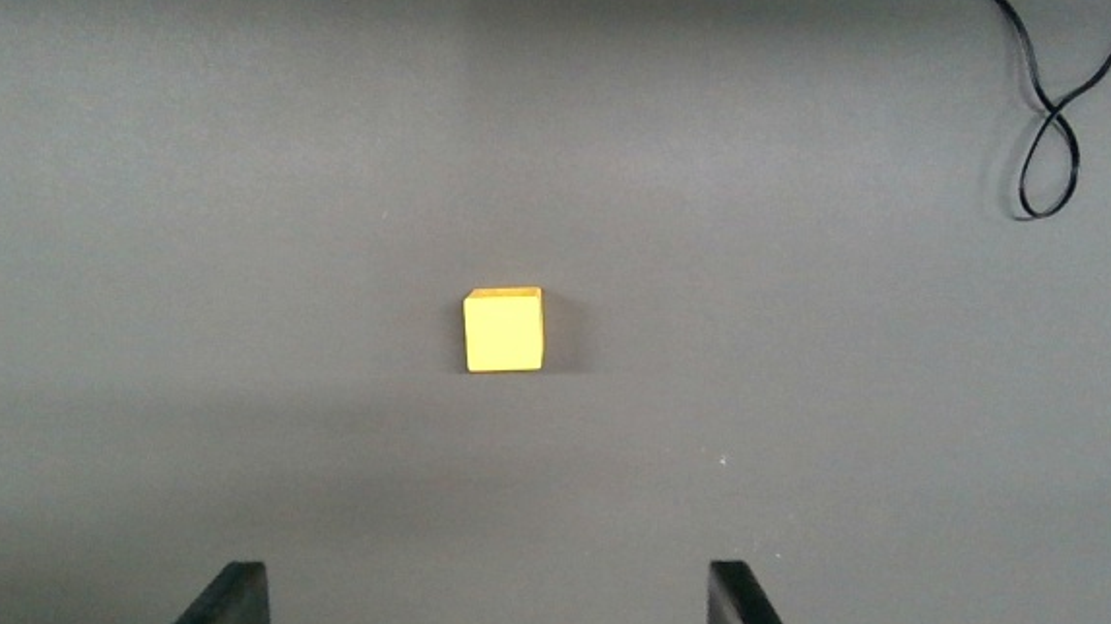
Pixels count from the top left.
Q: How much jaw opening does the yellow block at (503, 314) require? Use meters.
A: 0.051 m
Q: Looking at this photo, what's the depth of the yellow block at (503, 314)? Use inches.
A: 19.7 in
